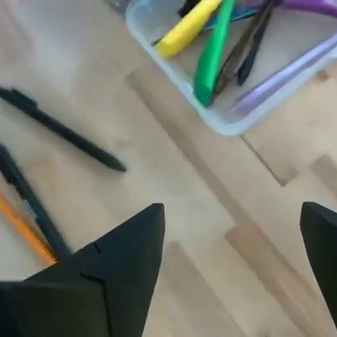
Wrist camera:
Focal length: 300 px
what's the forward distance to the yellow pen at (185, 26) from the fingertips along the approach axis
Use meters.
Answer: 0.162 m
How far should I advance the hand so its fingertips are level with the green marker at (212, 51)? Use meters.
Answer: 0.138 m
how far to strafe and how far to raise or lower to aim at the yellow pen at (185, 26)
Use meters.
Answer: left: 0.031 m and up: 0.077 m
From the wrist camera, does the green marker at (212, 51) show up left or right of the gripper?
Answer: left
